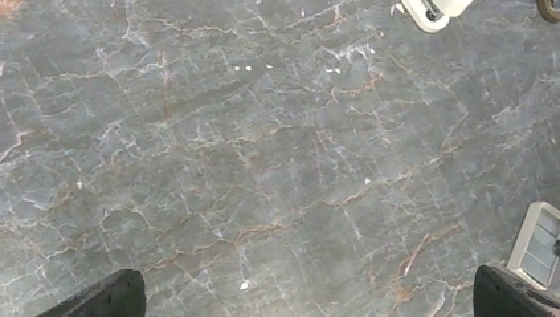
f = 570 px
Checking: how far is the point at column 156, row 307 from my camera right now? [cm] 31.2 centimetres
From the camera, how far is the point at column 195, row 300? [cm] 32.0 centimetres
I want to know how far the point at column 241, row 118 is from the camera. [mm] 352 millimetres
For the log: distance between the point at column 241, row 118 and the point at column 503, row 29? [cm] 22.5 centimetres
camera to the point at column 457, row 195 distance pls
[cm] 39.3 centimetres
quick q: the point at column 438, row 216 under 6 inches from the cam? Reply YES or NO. NO
